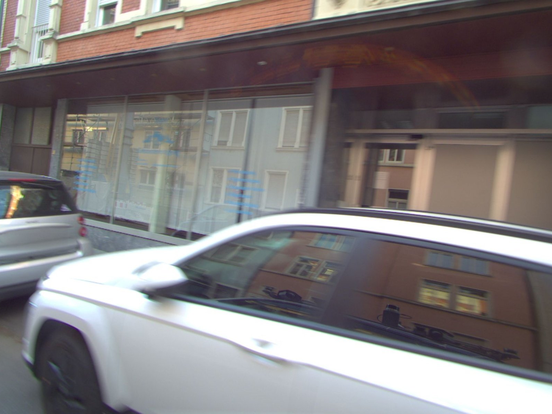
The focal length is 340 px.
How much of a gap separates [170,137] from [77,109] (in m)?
3.77

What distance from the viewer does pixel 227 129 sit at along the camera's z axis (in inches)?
264

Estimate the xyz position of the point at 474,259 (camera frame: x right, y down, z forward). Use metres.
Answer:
(0.69, 0.18, 1.20)

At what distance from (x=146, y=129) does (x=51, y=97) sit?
279 centimetres

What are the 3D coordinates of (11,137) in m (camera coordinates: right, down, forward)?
(-8.03, -2.02, 10.17)

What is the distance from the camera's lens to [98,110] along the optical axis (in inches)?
341

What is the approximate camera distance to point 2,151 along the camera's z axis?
1002cm

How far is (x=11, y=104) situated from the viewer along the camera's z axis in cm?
967

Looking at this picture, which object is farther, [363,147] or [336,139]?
[363,147]

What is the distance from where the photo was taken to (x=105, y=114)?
27.9ft

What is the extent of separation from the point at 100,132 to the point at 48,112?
2322 millimetres

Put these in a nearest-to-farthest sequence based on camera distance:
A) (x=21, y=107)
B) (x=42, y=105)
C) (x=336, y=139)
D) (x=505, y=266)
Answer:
(x=505, y=266) → (x=336, y=139) → (x=42, y=105) → (x=21, y=107)

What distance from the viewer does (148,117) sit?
25.4 ft

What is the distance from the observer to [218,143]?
6.79m

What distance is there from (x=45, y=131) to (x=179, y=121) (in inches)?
193

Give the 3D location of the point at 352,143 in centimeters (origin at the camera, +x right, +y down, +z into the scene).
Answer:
(143, -115, 647)

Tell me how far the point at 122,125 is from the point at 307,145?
4396mm

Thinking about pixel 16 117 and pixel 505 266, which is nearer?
pixel 505 266

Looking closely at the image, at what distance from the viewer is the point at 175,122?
23.3 feet

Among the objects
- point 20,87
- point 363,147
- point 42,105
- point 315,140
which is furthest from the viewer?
point 42,105

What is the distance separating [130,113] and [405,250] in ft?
26.6

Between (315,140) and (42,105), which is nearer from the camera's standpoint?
(315,140)

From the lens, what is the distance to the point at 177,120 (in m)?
7.17
